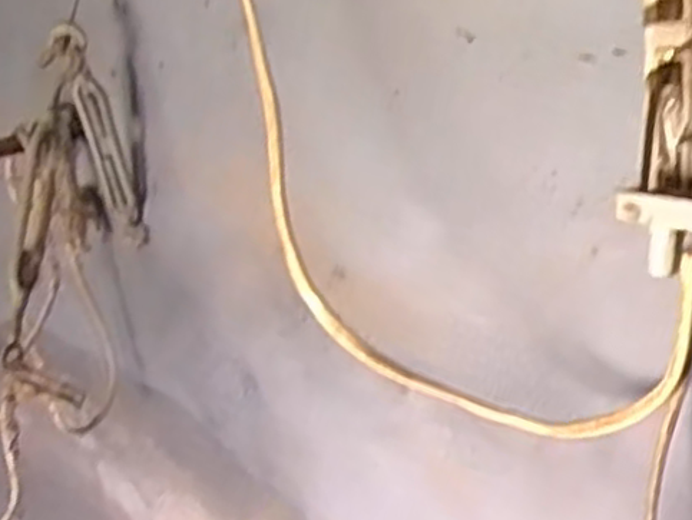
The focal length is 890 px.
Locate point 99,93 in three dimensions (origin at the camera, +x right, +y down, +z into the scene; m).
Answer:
(-0.244, -0.165, 0.865)

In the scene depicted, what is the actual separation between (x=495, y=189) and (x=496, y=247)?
42mm

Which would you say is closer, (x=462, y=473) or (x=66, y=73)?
(x=462, y=473)

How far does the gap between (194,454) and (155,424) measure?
0.377 ft

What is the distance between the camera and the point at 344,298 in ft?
2.495

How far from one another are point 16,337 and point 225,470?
315 millimetres

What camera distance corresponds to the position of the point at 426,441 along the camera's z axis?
28.91 inches

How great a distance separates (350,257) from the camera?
0.745 meters

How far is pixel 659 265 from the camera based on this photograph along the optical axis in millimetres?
469

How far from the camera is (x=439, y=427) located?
722mm

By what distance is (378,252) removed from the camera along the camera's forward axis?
722mm

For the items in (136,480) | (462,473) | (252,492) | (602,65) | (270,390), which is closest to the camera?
(602,65)

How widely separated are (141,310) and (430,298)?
0.478 m

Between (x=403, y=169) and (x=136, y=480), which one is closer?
(x=403, y=169)

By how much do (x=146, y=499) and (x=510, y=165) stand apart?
0.859 meters

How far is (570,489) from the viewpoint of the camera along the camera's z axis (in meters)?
0.648

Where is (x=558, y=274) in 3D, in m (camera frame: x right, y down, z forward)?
(0.138, 0.009, 0.584)

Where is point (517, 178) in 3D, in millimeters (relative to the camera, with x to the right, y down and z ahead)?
(113, -54, 589)

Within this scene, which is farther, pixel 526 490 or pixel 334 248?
pixel 334 248

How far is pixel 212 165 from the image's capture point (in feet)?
2.839

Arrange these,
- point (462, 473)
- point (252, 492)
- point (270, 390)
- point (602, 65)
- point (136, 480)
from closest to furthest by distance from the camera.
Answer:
point (602, 65)
point (462, 473)
point (270, 390)
point (252, 492)
point (136, 480)

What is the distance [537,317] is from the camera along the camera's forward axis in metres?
0.607

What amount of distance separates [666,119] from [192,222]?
54.5cm
